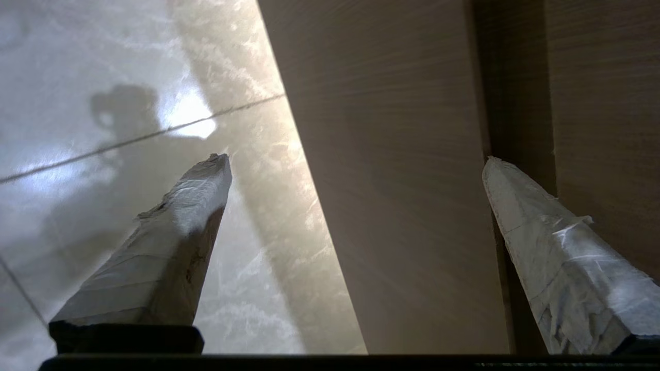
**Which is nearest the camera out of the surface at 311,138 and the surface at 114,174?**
surface at 311,138

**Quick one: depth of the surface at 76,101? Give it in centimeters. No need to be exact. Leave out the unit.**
48

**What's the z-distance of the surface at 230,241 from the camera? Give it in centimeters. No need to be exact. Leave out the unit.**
61

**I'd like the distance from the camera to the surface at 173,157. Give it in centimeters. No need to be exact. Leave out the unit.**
55

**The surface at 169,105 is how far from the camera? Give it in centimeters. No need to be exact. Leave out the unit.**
53

